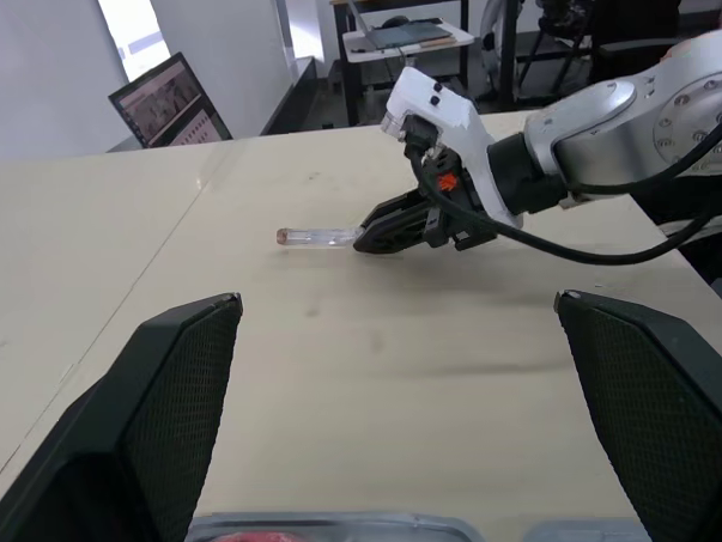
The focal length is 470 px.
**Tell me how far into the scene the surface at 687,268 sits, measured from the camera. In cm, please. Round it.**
30

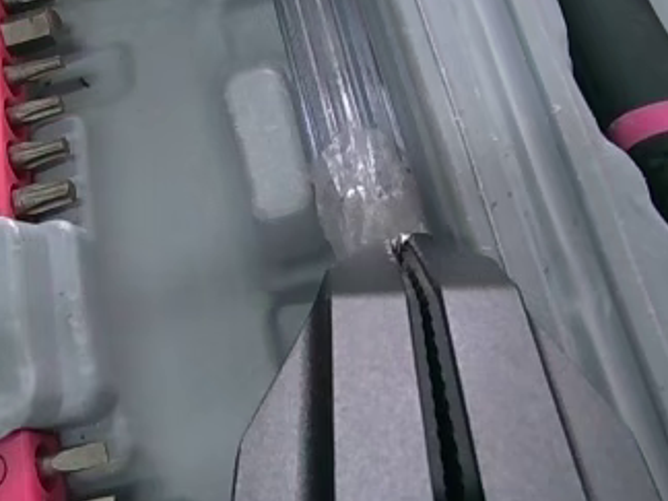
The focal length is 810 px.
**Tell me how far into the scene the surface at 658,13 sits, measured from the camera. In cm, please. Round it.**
11

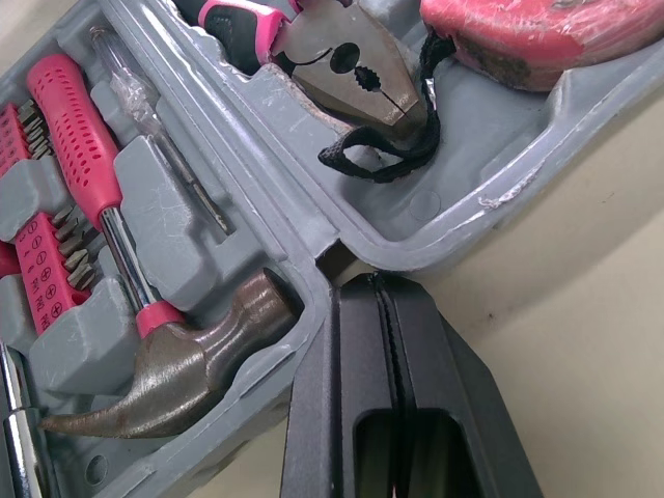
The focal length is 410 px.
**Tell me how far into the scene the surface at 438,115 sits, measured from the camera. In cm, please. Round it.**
10

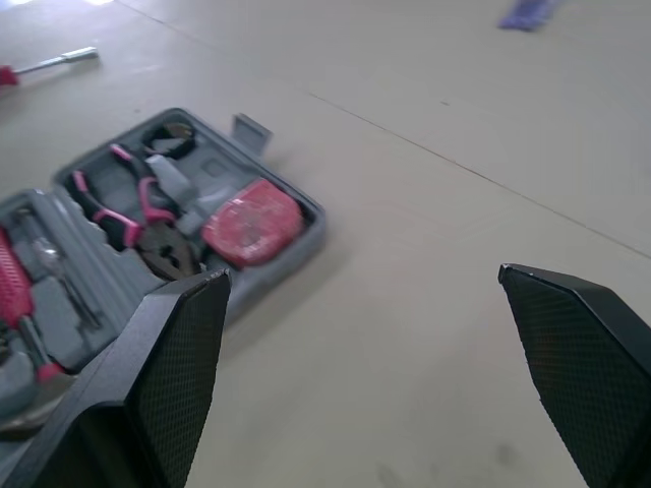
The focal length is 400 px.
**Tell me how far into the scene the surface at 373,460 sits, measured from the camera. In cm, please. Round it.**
18

